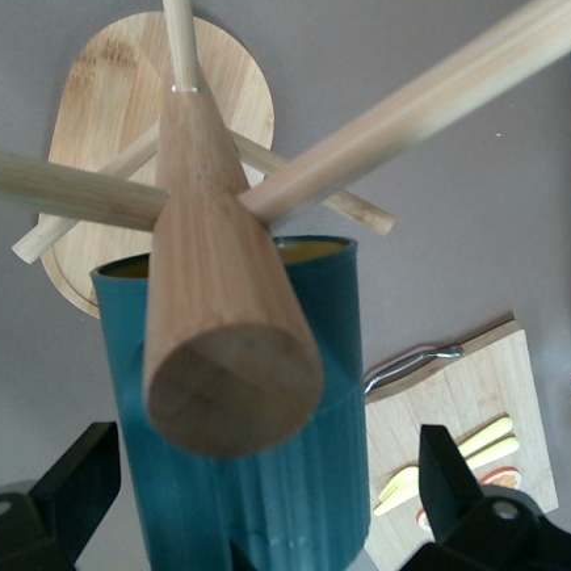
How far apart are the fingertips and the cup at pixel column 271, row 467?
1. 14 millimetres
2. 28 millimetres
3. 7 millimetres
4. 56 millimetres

4. 56 millimetres

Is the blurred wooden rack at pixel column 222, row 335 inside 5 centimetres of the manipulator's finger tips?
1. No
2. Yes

1. No

